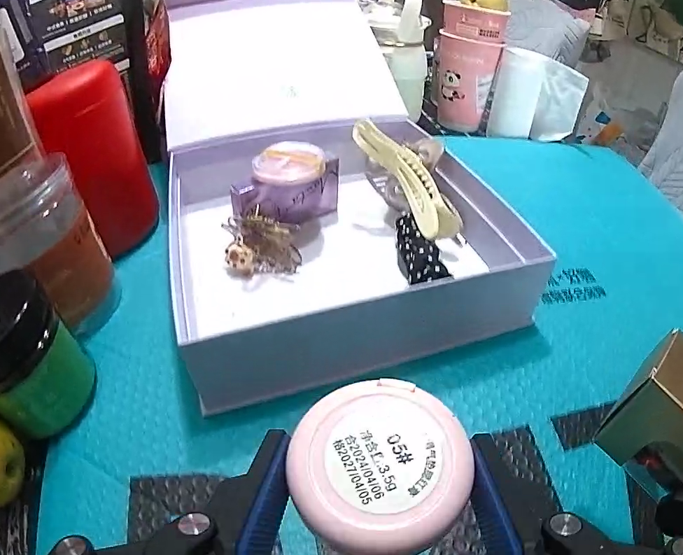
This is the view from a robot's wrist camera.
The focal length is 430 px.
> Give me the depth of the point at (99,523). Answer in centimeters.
16.9 centimeters.
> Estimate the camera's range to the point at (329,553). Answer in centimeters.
16.7 centimeters.
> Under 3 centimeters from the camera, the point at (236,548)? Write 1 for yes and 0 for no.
0
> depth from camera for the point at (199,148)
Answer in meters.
0.344 meters.
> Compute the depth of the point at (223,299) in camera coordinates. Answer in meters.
0.285 meters.
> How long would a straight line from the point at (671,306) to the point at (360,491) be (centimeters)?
34.7 centimeters.
